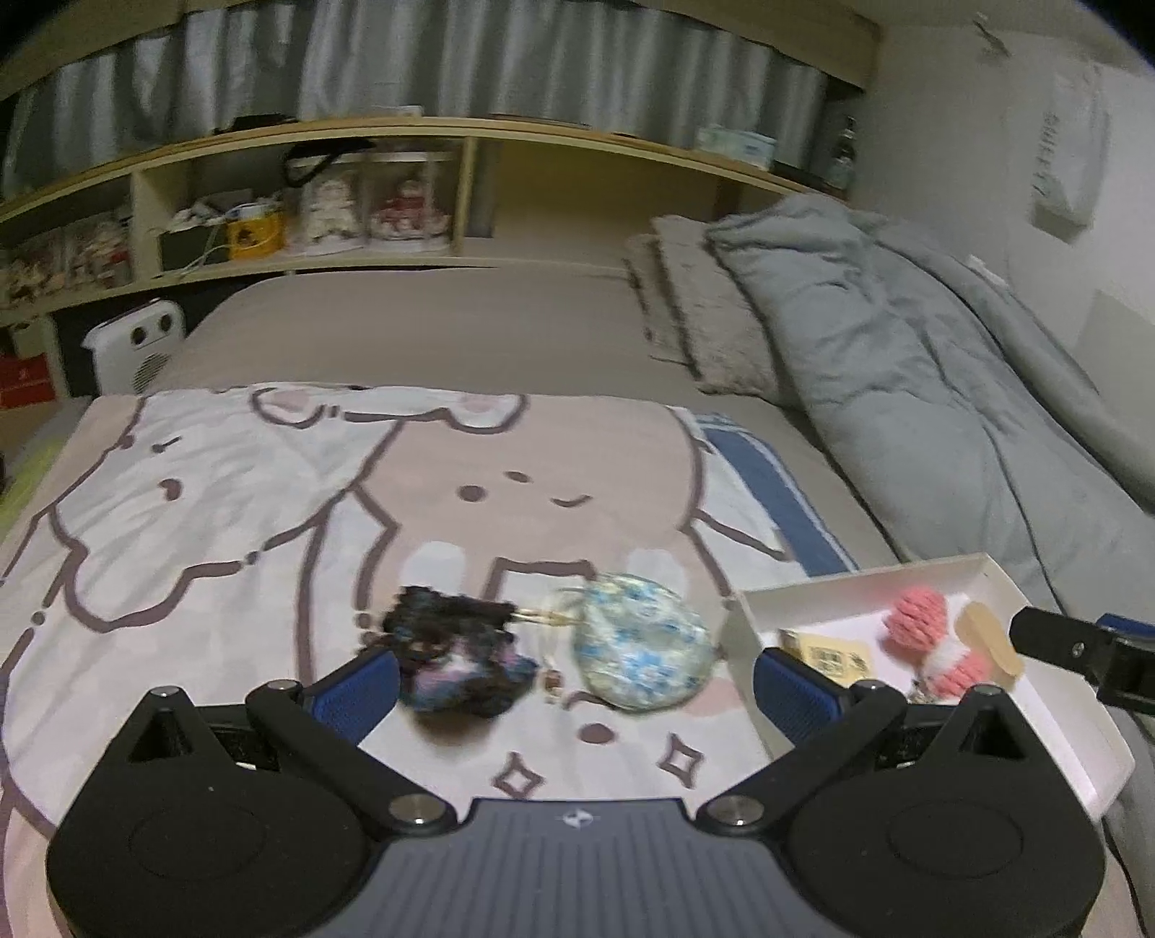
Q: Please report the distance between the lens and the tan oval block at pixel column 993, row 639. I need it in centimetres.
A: 35.7
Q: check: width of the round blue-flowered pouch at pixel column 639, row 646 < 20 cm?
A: Yes
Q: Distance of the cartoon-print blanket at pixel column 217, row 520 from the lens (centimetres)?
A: 36.0
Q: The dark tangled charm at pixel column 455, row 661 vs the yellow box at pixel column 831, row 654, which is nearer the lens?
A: dark tangled charm
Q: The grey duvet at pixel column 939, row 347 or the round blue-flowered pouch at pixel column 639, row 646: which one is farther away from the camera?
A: grey duvet
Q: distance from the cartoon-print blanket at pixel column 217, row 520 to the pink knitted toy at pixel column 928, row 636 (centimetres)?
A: 55.5
